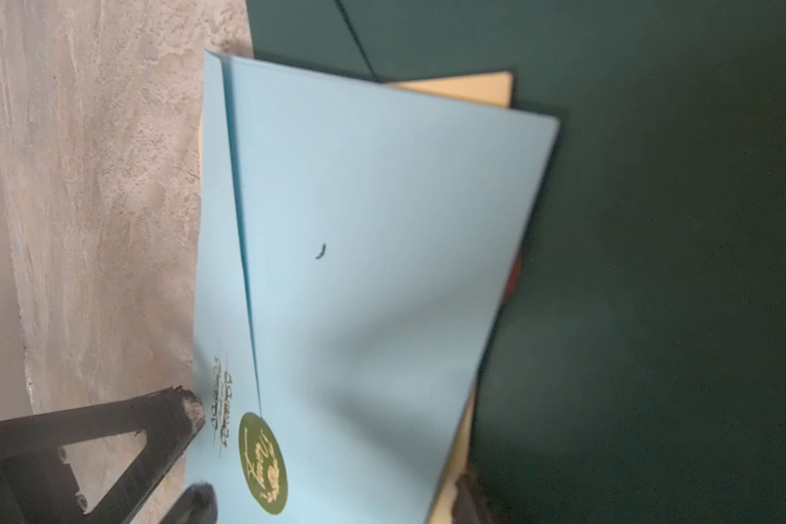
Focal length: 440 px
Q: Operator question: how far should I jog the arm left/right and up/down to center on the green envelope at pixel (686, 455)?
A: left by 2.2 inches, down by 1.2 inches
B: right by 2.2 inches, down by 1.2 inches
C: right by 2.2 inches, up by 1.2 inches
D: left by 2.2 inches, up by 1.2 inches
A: C
